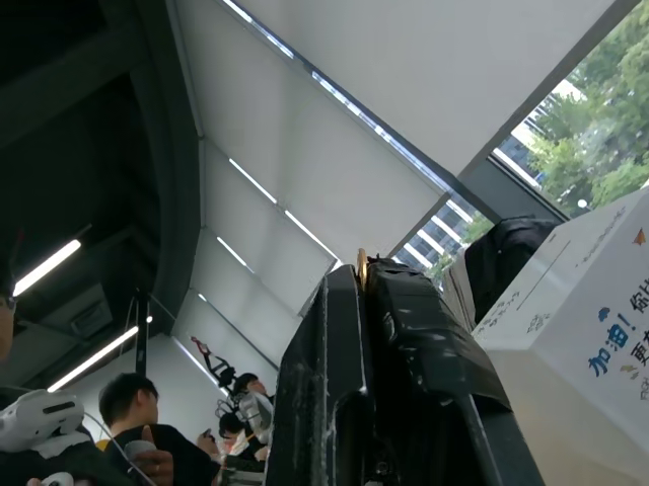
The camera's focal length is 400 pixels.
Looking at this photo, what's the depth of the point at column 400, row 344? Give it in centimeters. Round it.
6 centimeters
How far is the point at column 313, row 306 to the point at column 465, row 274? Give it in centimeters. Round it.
97 centimeters
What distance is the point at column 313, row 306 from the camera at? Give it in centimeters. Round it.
8 centimeters
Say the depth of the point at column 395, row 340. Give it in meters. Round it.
0.06 meters
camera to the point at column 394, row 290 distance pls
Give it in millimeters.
76 millimeters
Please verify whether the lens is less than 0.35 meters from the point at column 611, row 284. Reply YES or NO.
YES
